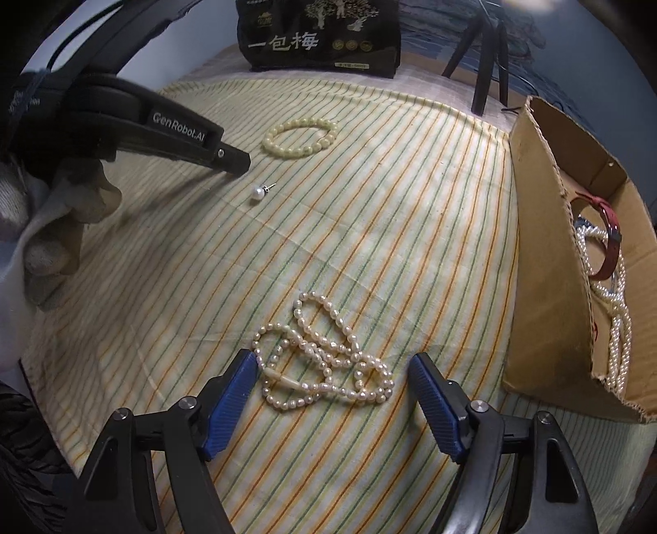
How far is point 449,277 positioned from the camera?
0.13 metres

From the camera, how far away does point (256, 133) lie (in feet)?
0.62

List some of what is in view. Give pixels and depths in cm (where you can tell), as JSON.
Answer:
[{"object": "cardboard box", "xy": [546, 287], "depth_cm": 8.4}, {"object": "tangled pearl necklace", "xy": [324, 362]}]

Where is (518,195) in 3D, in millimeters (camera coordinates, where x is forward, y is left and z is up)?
(143, -142, 68)

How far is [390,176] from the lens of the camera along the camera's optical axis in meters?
0.16

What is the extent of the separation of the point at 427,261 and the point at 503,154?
0.518 ft

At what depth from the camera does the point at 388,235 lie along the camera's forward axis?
138mm

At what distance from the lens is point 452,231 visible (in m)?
0.14

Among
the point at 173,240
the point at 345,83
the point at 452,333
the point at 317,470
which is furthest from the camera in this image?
the point at 345,83

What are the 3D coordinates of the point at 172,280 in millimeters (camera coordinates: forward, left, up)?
(135, 98, 3)

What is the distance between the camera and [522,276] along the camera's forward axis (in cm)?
11.6

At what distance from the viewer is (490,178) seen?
158 mm

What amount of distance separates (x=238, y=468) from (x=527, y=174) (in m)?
0.25

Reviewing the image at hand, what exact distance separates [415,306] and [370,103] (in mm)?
208

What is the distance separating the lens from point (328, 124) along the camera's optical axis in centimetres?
18.5

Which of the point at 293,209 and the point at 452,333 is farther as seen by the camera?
the point at 293,209

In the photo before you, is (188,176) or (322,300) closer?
(322,300)

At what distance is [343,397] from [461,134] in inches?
9.25
